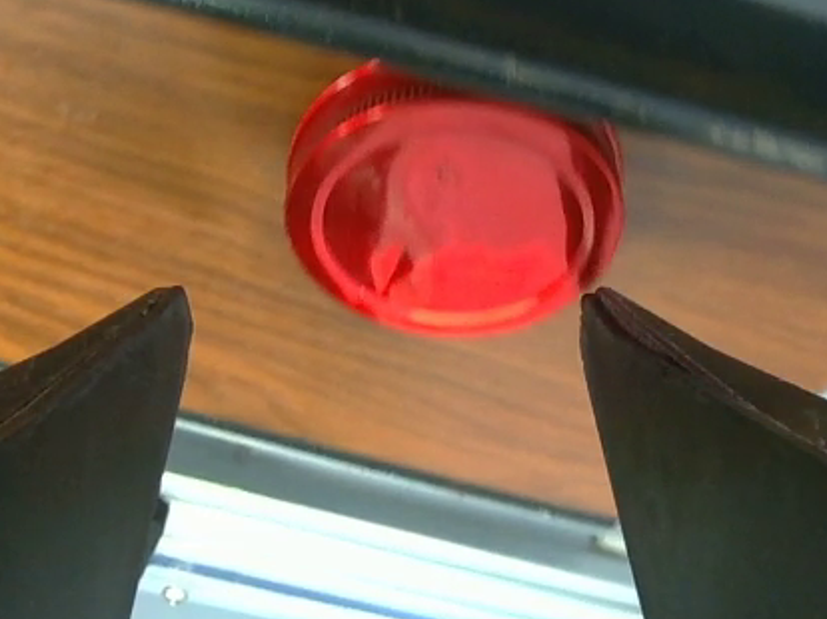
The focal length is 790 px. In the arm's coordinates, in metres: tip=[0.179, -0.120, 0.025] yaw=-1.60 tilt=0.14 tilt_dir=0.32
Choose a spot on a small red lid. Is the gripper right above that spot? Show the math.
Small red lid: at (452, 220)
Spot straight below the gripper: (383, 265)
Error right in the image ≈ 0.013 m
Error up in the image ≈ 0.012 m
Image right, in the arm's axes = (cos(yaw), sin(yaw)) = (cos(-1.60), sin(-1.60)) = (-0.029, -1.000)
Image up, in the arm's axes = (-sin(yaw), cos(yaw)) = (1.000, -0.029)
Move = error right × image right + error up × image up = 0.013 × (-0.029, -1.000) + 0.012 × (1.000, -0.029) = (0.012, -0.013) m
New position = tip + move = (0.179, -0.120) + (0.012, -0.013) = (0.191, -0.133) m
Length of the move = √(0.012² + (-0.013)²) = 0.018 m
Lined up (within 0.02 m)? 0.018 < 0.02, so yes
